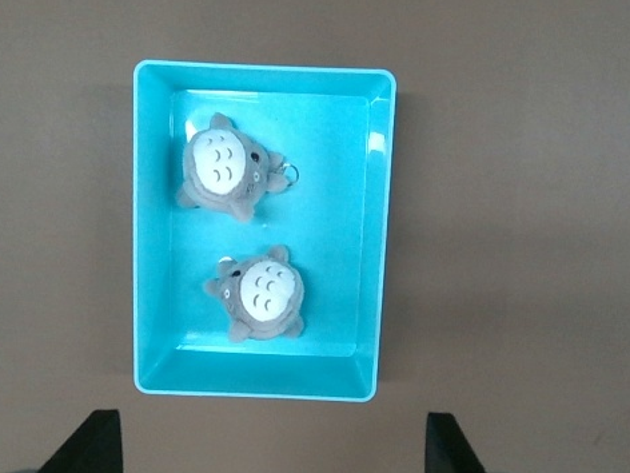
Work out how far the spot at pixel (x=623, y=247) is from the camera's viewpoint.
0.605 meters.
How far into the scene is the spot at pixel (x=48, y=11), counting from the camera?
0.555 meters.
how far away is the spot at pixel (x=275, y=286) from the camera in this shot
0.539 meters.
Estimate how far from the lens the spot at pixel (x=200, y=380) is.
0.536 meters.
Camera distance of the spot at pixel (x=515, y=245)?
0.602 meters.
